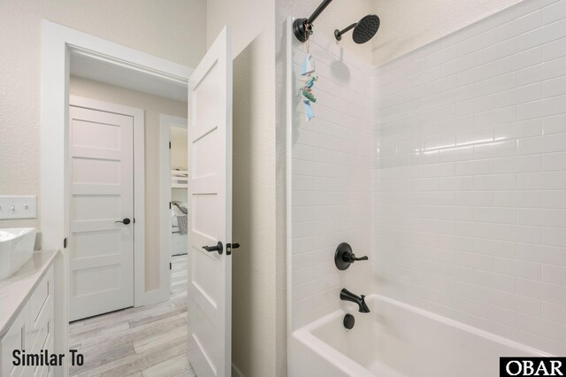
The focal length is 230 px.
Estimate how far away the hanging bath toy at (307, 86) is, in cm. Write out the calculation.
Opposite edges: (308, 40), (307, 120)
Actual size: about 36.8 cm
Apparent size = sqrt((308 - 307)^2 + (120 - 40)^2) = 80 px
Depth = focal length * actual size / apparent size = 230 * 36.8 / 80 = 105.8 cm
